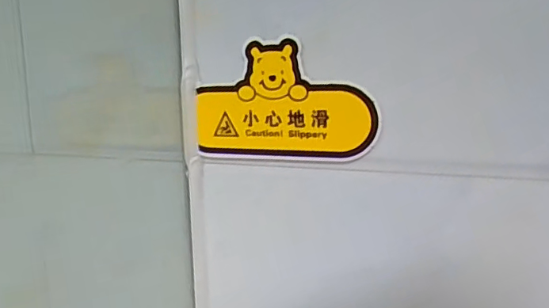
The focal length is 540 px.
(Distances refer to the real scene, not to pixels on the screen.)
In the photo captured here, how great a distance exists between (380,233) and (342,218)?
2.3 cm

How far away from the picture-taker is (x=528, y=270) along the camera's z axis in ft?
0.901

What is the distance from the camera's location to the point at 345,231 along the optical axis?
0.995 ft

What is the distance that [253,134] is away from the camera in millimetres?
299

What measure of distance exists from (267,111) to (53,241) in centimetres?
18.9

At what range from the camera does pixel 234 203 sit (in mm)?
320

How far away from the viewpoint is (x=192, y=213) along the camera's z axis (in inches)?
12.69

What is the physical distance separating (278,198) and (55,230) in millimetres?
165

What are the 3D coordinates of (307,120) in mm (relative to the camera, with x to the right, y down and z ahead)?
(18, -18, 286)

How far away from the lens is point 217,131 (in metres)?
0.307

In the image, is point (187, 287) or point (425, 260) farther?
point (187, 287)

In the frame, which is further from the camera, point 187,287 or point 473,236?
point 187,287

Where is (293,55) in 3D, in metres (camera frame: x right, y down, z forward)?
(0.010, -0.052, 0.284)

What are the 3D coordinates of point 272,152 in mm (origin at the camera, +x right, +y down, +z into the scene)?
(-1, -1, 299)

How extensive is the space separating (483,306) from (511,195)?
0.200ft

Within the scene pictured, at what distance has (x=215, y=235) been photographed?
32.4 centimetres

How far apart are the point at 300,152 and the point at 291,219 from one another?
0.148 feet

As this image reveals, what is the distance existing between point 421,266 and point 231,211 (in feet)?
0.369

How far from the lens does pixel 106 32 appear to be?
335mm

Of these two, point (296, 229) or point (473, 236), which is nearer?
point (473, 236)

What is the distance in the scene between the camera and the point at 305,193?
0.309 meters
